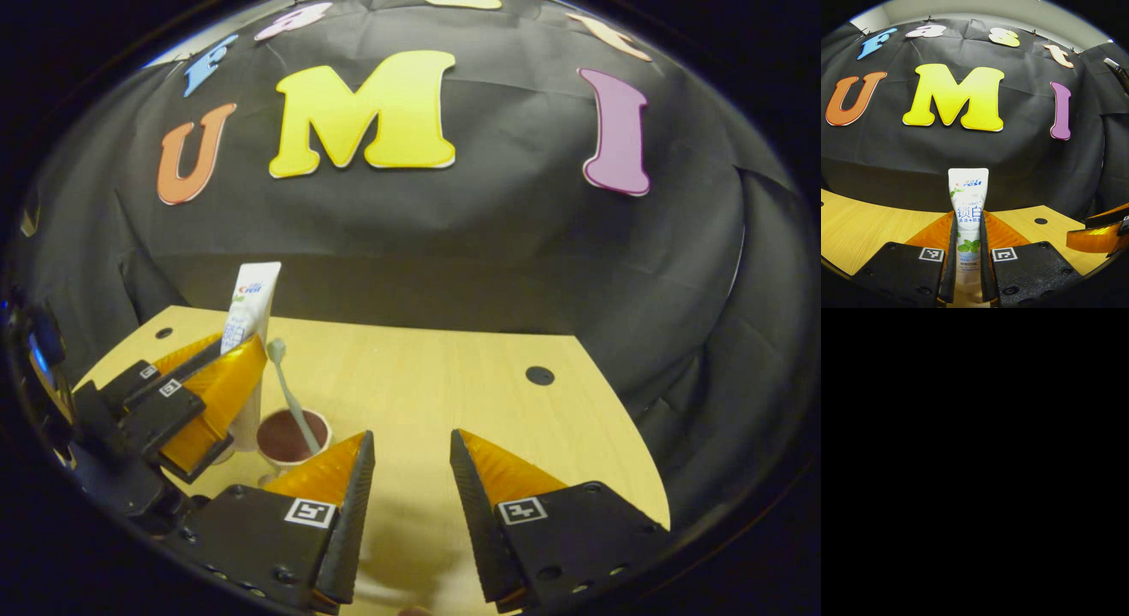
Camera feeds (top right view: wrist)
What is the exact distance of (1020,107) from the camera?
44.7 cm

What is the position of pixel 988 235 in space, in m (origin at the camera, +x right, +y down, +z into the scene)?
(0.011, 0.073, 0.089)

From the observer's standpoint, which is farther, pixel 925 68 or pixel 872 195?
pixel 925 68

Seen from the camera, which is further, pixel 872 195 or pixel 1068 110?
pixel 1068 110

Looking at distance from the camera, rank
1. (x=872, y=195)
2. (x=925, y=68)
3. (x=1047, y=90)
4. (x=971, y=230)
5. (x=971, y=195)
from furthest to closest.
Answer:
(x=1047, y=90)
(x=925, y=68)
(x=872, y=195)
(x=971, y=195)
(x=971, y=230)

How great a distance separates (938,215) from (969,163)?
0.209 meters

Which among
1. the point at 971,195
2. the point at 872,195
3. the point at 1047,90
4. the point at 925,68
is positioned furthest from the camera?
the point at 1047,90

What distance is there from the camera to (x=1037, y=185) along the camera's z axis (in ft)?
1.540

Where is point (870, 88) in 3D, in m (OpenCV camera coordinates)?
(-0.408, -0.296, 0.349)

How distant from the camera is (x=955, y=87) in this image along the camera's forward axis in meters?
0.406

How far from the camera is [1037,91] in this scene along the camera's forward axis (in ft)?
1.513

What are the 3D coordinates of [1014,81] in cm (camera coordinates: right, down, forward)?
(15.9, -32.7, 45.1)

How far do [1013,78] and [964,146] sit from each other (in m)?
0.375

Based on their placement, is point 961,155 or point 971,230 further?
point 961,155

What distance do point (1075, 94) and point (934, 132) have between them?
27.48 inches

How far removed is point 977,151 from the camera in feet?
1.358

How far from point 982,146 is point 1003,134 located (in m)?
0.084

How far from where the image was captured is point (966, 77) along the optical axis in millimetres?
411

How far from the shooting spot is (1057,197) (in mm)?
500

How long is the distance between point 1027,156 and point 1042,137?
10.9 cm

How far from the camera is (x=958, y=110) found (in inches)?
16.05

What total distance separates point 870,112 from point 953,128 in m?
0.312

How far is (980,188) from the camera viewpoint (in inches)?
5.50
